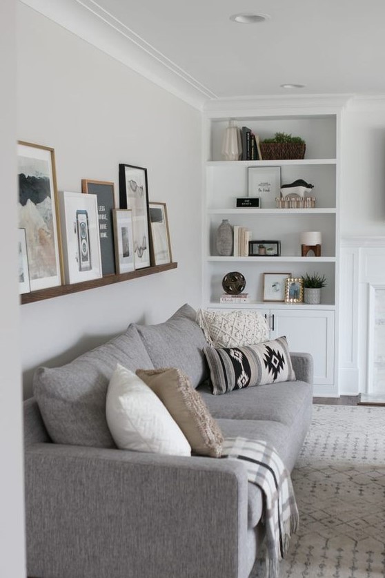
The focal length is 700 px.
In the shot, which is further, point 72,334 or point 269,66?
point 269,66

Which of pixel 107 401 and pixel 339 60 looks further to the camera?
pixel 339 60

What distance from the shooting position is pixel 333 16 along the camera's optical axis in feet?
11.4

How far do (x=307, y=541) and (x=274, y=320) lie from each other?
3032 millimetres

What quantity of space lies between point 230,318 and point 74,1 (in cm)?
214

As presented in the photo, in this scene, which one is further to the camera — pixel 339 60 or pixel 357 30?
pixel 339 60

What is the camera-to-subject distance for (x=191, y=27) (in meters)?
3.69

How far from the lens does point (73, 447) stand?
255cm

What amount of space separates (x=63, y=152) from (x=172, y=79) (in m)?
1.88

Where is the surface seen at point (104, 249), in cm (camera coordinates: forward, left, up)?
(375, 47, 21)

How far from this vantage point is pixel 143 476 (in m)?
2.39

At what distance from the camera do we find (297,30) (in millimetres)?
3713

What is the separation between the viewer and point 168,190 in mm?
5102

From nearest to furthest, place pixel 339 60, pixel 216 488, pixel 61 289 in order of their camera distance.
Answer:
pixel 216 488 → pixel 61 289 → pixel 339 60

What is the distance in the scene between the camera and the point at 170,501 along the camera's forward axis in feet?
7.77

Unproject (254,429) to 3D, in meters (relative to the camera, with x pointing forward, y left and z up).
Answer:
(3.21, -0.28, -0.64)

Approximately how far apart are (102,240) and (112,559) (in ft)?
5.84

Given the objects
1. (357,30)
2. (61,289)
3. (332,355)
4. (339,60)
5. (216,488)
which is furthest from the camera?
(332,355)

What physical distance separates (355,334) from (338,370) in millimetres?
351

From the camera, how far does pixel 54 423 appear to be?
103 inches

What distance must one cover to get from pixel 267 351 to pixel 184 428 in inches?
66.1

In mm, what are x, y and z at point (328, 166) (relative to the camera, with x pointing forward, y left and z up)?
(6148, -1188, 1070)

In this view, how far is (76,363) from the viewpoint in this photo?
2.88 metres
